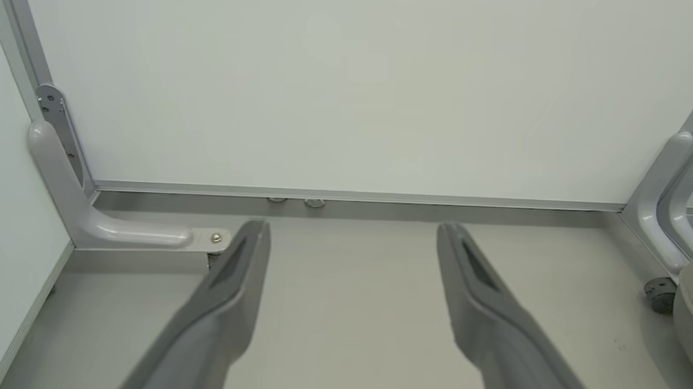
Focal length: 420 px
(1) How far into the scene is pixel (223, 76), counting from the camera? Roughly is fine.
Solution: 22 in
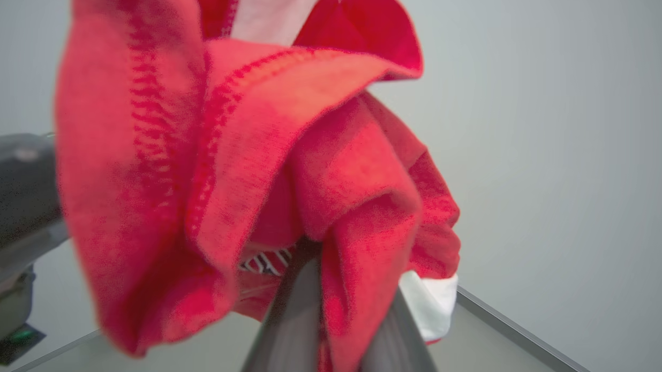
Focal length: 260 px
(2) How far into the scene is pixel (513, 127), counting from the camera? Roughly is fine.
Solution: 18 in
